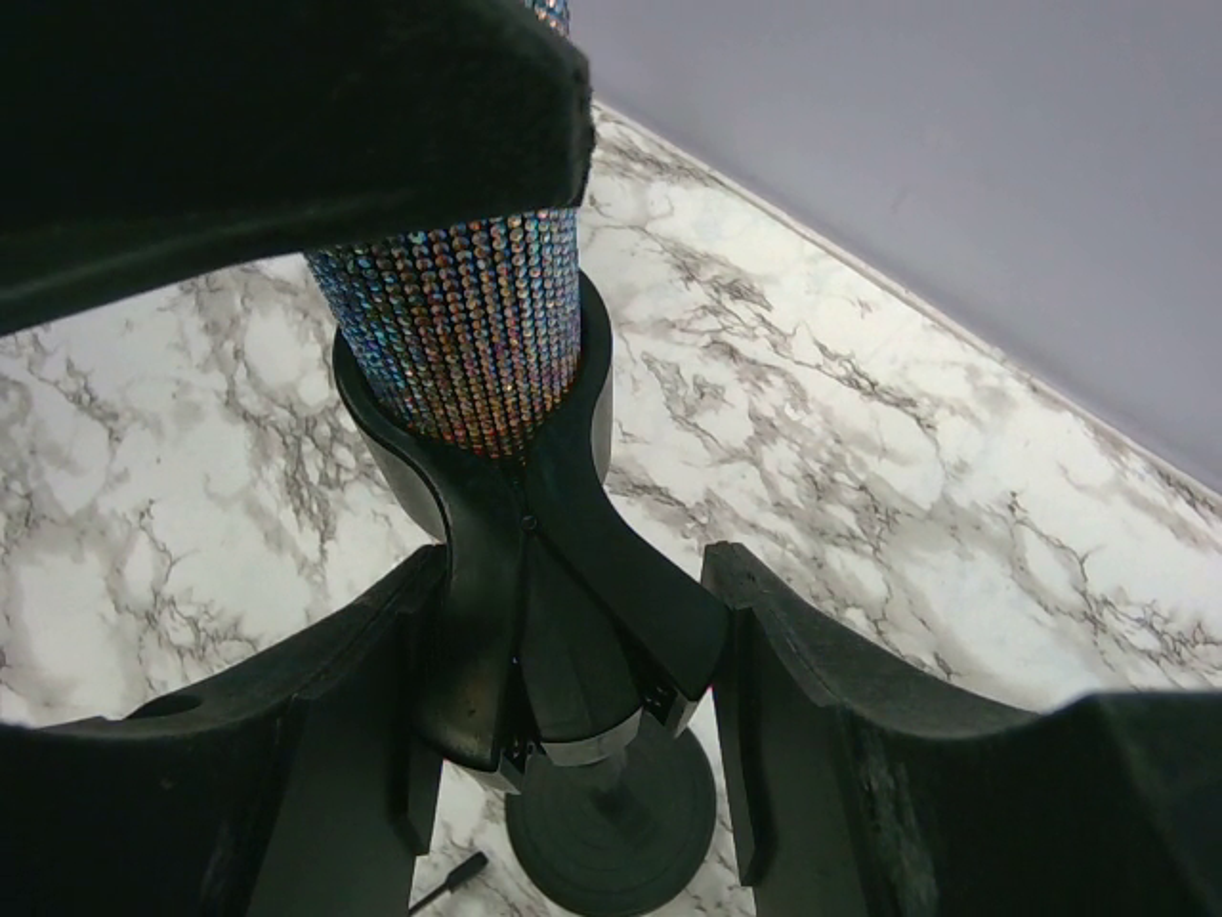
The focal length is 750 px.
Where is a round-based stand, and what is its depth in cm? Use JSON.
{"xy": [613, 835], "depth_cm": 37.4}
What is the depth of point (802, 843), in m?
0.072
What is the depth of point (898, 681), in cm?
7.8
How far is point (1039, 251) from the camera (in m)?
0.457
